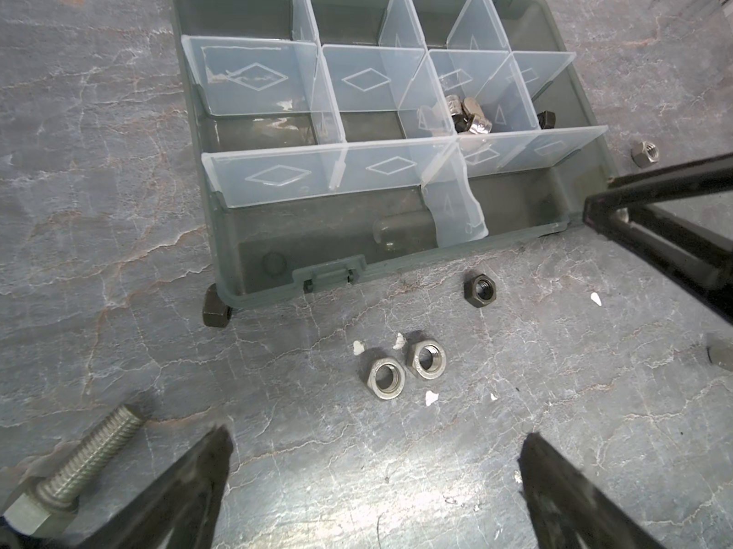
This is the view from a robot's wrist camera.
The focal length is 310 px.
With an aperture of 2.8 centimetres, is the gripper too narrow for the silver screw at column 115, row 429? no
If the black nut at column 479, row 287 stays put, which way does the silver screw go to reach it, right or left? right
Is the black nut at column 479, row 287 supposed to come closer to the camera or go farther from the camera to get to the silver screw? closer
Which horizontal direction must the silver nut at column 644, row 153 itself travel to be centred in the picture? left
